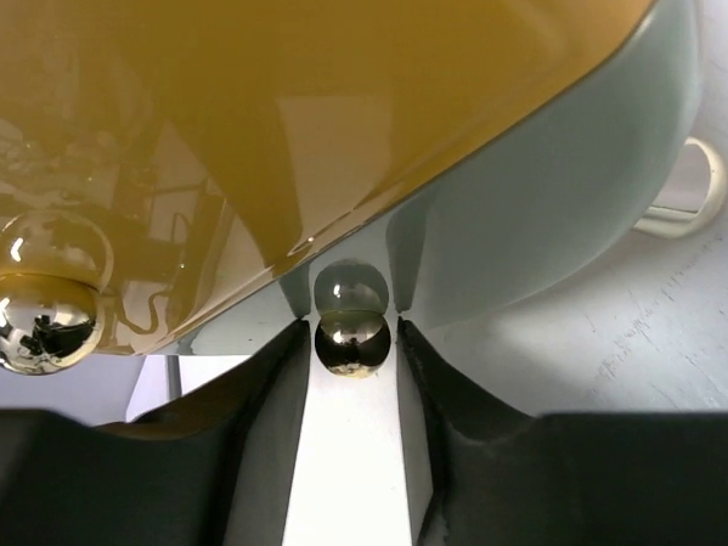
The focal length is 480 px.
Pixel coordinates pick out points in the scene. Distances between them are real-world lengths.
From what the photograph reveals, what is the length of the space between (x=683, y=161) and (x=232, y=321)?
0.430 ft

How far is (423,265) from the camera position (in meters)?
0.103

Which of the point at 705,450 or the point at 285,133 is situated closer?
the point at 705,450

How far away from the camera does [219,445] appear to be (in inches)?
2.41

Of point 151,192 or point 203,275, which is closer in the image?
point 151,192

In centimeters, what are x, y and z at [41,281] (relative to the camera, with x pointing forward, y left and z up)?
(9.6, 6.5, -0.2)

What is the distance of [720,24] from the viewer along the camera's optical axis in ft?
0.407

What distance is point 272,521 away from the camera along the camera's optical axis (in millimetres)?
93

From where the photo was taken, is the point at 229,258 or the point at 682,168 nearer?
the point at 229,258

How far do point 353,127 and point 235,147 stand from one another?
0.055 feet

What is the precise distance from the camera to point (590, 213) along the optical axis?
82 millimetres

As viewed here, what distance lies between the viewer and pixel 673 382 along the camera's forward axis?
12.0 centimetres

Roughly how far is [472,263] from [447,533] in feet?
0.184

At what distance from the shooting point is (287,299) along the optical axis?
123 mm

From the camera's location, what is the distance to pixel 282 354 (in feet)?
0.365

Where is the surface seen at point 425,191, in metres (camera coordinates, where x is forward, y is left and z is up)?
(0.074, -0.010, 0.013)

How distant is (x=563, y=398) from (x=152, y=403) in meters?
0.572

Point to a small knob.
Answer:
(353, 326)
